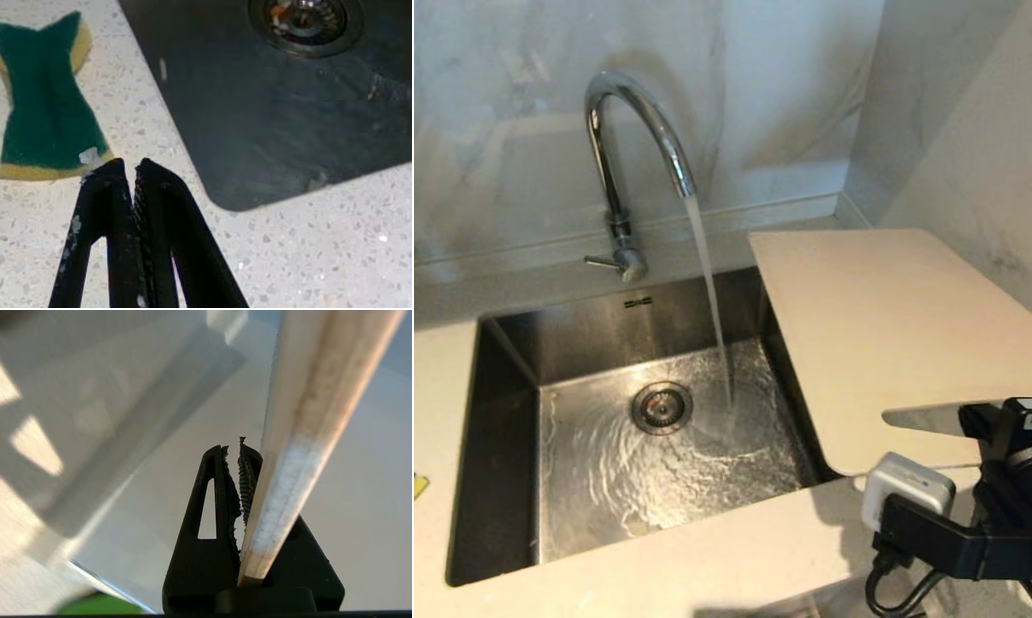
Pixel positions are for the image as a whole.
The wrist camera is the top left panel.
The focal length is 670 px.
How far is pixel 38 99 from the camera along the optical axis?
356 millimetres

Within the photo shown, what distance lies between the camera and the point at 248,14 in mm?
707

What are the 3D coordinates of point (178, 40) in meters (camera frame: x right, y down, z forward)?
(-0.031, -0.111, 0.673)

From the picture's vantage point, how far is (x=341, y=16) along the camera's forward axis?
0.724 metres

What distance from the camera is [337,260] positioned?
0.341m

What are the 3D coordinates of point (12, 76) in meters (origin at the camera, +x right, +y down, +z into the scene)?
(-0.107, -0.043, 0.360)

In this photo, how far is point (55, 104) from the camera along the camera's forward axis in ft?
1.172

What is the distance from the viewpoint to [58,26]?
38.3cm

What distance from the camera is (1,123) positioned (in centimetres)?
36.9

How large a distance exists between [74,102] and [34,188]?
52mm

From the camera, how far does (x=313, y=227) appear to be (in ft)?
1.180

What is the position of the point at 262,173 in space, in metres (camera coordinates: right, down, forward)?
(0.046, 0.018, 0.604)

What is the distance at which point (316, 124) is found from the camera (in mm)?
646

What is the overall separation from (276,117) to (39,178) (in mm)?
331

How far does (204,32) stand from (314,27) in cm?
11.1
